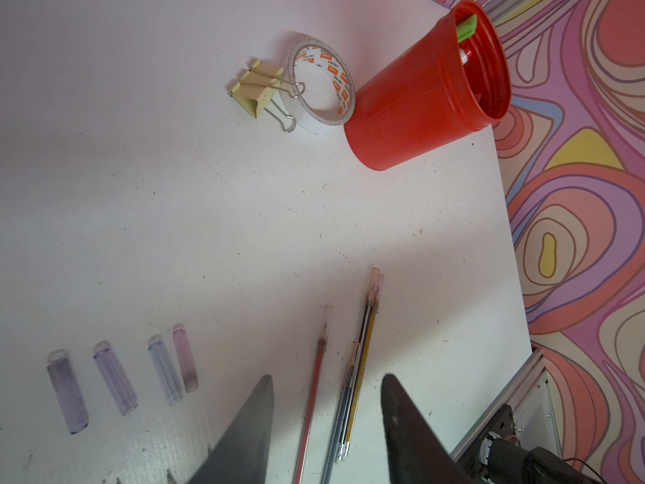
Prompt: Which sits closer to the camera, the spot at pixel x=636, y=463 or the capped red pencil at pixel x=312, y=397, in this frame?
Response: capped red pencil at pixel x=312, y=397

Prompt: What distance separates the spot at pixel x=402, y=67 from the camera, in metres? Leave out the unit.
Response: 0.270

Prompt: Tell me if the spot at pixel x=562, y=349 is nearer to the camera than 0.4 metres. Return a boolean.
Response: False

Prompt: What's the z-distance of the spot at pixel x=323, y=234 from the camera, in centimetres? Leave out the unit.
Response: 31.6

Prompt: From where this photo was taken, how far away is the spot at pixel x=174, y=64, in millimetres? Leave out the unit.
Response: 242

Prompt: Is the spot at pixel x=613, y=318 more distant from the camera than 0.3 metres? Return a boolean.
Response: True

